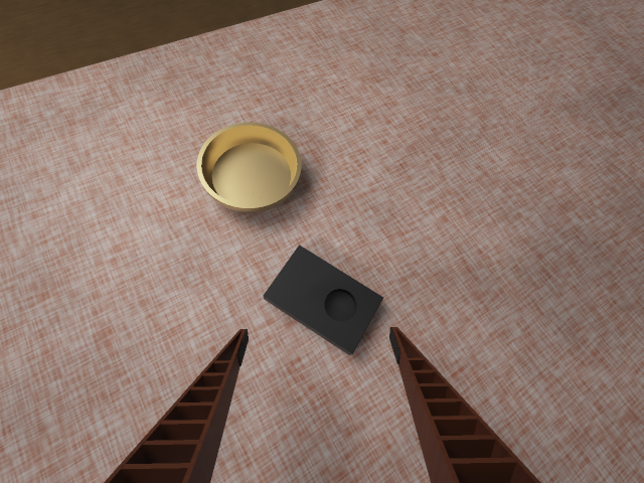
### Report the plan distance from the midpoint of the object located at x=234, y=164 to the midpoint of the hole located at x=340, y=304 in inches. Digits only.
5.0

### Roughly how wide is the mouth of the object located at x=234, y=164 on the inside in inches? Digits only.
2.8

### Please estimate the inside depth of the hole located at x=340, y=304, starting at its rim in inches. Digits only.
0.3

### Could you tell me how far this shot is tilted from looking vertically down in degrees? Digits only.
23

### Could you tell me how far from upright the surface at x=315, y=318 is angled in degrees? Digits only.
90

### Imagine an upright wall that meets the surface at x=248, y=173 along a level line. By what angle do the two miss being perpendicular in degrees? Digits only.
0

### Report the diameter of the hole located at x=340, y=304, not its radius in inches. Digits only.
0.9

